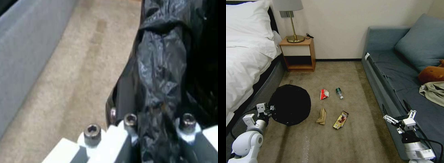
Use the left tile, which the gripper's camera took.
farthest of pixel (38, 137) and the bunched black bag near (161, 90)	pixel (38, 137)
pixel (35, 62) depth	24.8 inches
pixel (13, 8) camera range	21.4 inches
